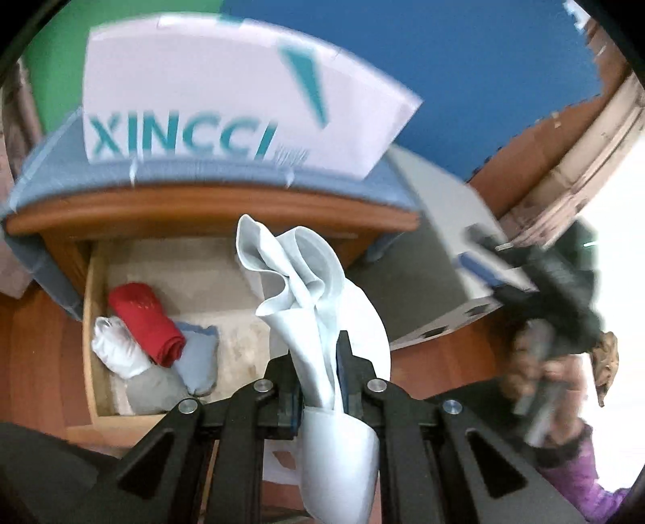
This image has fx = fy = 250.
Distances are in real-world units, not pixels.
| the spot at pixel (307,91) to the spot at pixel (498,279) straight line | 26.4 cm |
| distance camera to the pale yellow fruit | Not visible |
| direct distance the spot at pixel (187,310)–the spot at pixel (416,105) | 39.0 cm |
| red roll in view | Yes |
